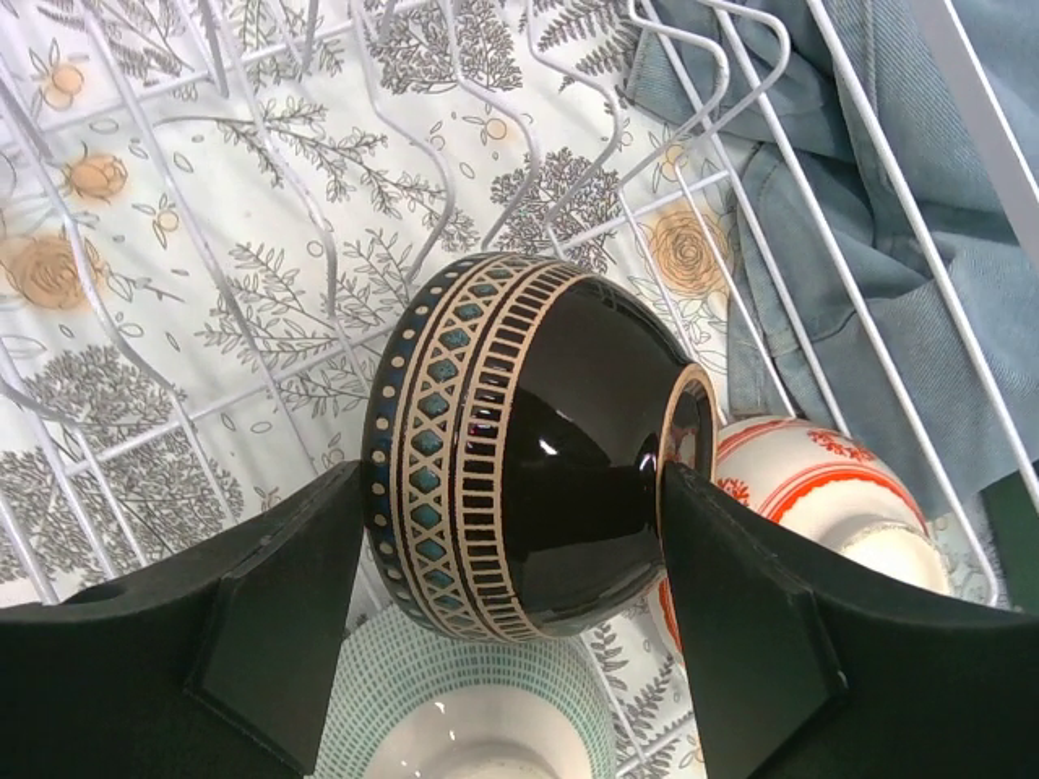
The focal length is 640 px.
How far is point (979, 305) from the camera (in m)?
0.22
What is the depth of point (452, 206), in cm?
26.0
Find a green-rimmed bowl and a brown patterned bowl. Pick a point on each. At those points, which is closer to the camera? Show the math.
Green-rimmed bowl: at (427, 705), depth ≈ 18.5 cm
Brown patterned bowl: at (531, 393), depth ≈ 13.3 cm
Compare the depths: 13.3 < 18.5
Closer: brown patterned bowl
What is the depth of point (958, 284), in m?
0.21
